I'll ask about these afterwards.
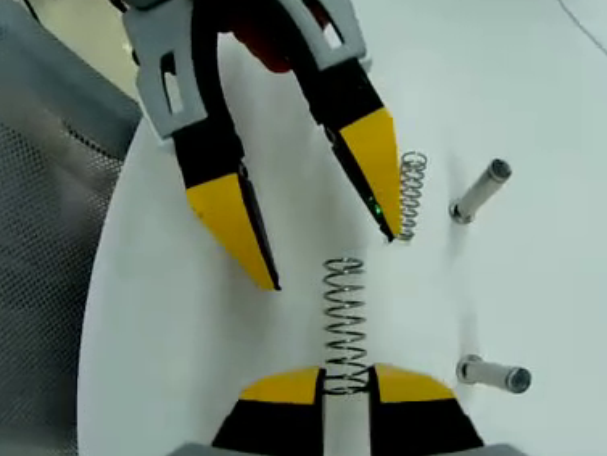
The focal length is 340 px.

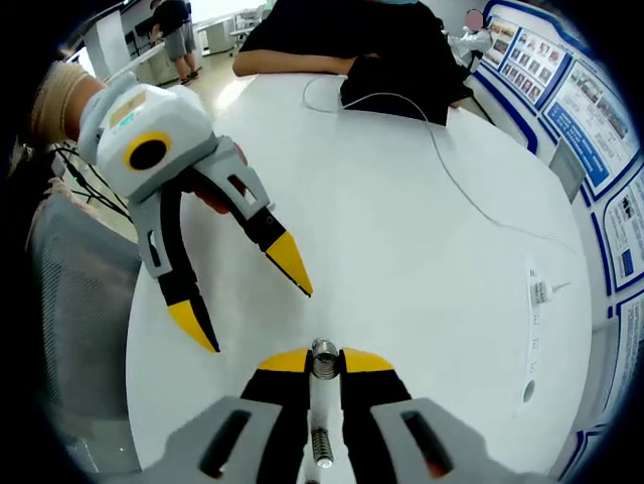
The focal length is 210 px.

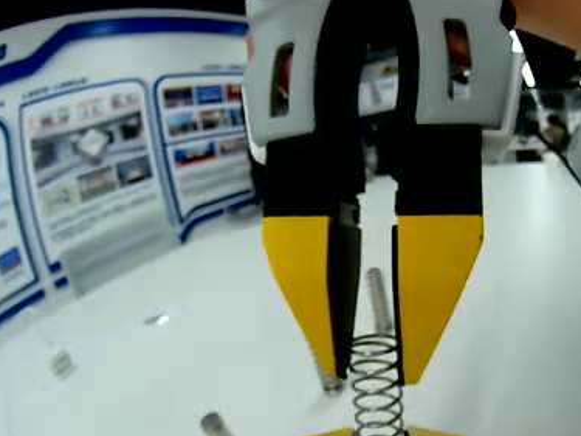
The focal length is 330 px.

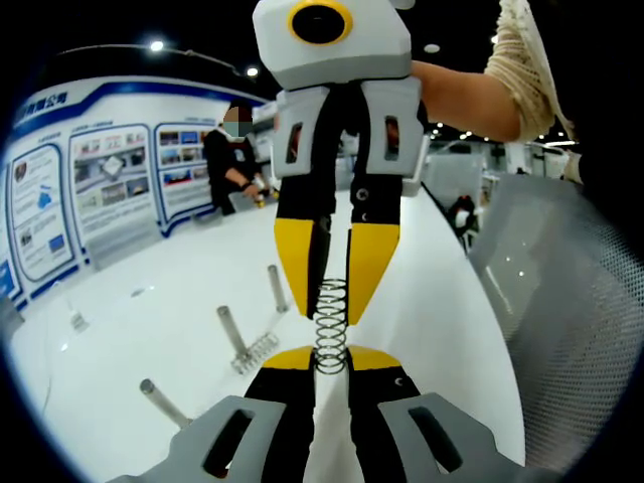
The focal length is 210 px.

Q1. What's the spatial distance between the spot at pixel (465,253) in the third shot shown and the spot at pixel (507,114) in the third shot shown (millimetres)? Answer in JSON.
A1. {"estimate_mm": 37}

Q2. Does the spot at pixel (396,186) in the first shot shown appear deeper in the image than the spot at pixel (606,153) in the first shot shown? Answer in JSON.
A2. {"estimate": false}

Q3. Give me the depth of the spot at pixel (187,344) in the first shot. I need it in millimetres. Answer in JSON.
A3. {"estimate_mm": 182}

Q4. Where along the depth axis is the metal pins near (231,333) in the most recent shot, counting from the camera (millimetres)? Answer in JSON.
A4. {"estimate_mm": 162}

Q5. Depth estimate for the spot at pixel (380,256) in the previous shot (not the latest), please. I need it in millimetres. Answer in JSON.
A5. {"estimate_mm": 460}

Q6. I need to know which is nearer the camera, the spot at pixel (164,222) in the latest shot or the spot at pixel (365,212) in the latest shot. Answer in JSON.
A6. {"estimate": "spot at pixel (365,212) in the latest shot"}

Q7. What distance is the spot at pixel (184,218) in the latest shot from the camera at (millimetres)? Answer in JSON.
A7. {"estimate_mm": 1962}

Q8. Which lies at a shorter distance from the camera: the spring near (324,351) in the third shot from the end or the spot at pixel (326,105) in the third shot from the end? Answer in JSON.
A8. {"estimate": "spring near (324,351) in the third shot from the end"}

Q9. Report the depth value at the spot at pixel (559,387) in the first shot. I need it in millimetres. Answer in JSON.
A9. {"estimate_mm": 150}

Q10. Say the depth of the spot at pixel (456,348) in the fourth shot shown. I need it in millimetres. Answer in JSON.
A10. {"estimate_mm": 150}

